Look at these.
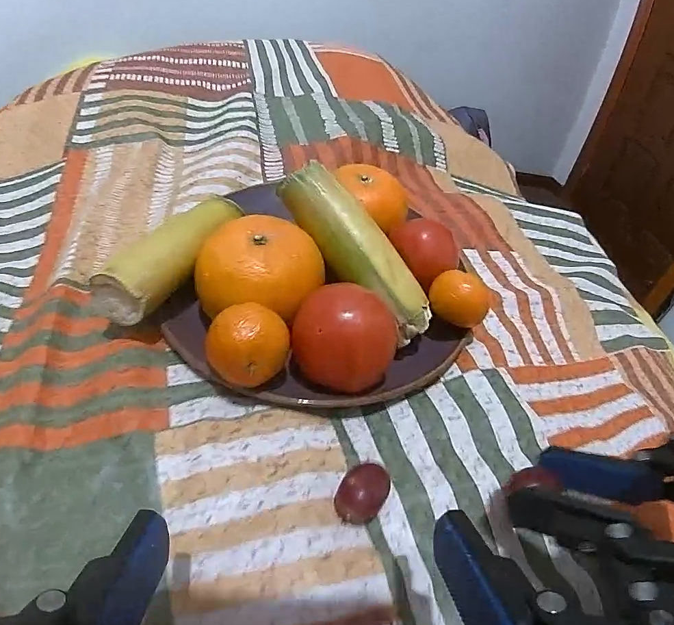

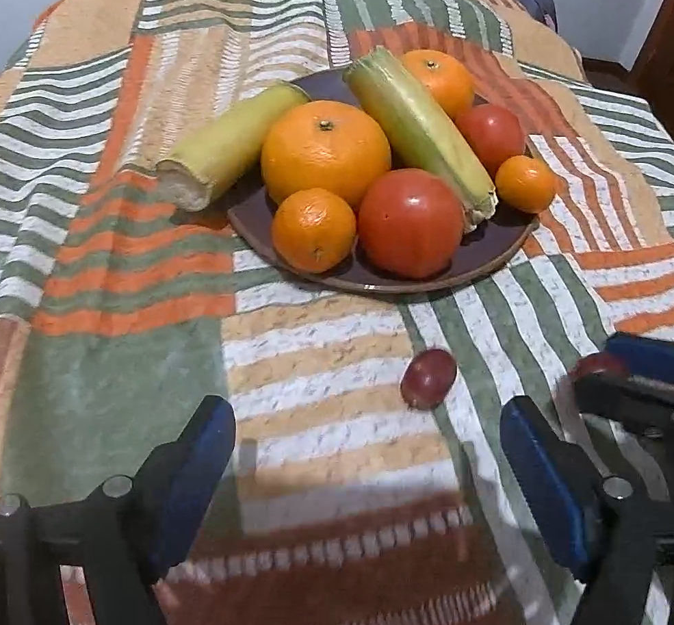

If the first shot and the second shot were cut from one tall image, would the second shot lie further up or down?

down

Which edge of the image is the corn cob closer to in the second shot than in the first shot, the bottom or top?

top

